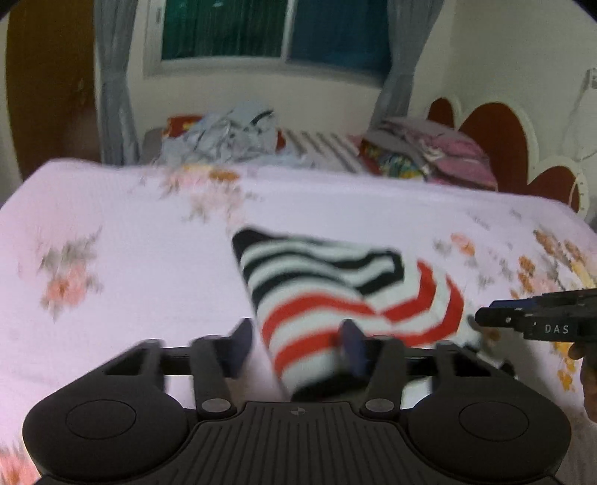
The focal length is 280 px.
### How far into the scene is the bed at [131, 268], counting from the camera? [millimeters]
271 millimeters

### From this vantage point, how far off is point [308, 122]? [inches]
68.1 inches

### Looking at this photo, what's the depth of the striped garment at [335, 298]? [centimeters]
23.6 centimeters

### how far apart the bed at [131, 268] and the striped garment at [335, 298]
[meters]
0.223 meters

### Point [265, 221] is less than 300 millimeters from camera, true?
no

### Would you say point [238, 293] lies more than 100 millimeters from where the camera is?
yes

